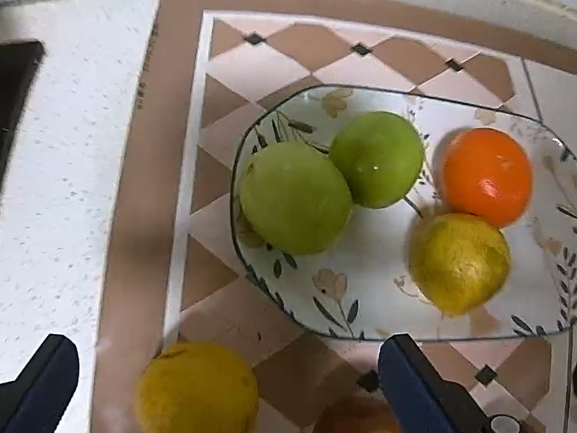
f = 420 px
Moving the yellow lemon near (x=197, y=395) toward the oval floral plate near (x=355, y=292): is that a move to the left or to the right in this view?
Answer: right
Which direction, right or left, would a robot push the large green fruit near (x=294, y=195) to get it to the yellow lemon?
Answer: left
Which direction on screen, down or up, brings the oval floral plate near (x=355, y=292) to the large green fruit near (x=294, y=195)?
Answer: up
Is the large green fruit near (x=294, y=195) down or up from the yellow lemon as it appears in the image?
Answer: up
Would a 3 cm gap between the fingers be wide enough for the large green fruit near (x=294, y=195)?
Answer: no
